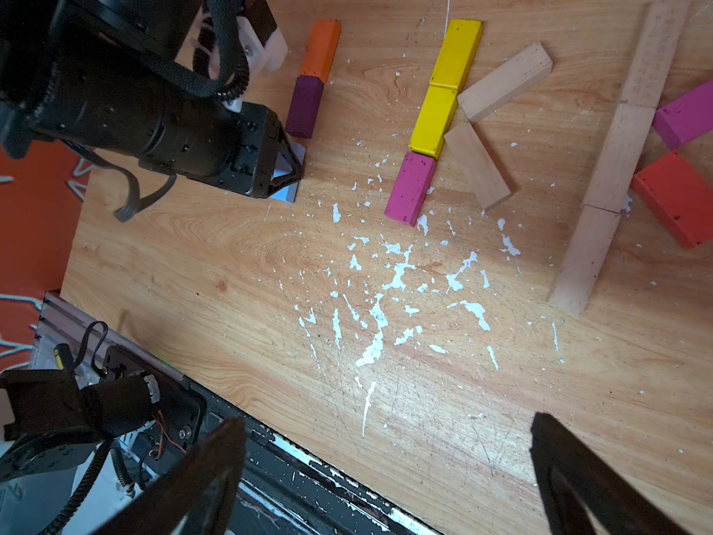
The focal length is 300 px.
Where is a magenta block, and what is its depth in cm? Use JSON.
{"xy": [408, 194], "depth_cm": 28.0}
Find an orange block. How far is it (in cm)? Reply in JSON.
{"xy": [325, 28], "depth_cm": 33.5}
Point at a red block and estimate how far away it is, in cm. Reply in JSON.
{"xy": [682, 199], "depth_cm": 20.8}
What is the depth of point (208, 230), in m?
0.390
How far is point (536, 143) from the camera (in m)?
0.258
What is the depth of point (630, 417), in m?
0.219
